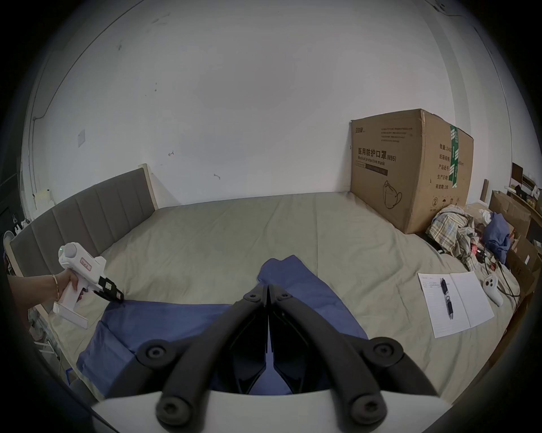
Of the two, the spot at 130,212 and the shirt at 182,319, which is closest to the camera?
shirt at 182,319
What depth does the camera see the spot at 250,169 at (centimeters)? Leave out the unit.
100.9
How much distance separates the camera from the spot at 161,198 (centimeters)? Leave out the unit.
109.0
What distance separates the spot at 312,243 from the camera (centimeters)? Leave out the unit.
52.7
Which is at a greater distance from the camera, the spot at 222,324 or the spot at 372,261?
spot at 372,261
